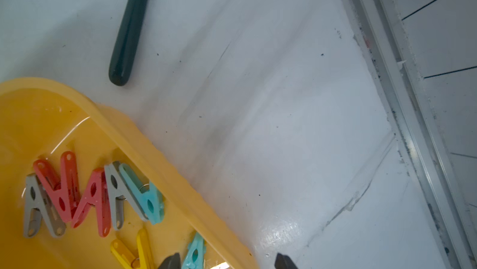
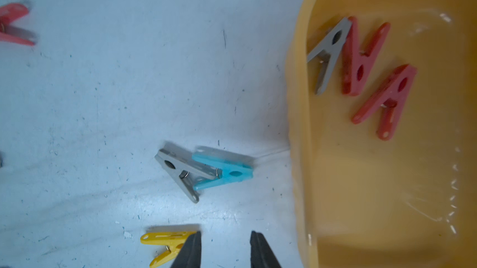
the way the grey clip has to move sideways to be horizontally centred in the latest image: left.
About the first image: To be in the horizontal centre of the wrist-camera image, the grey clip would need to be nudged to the right.
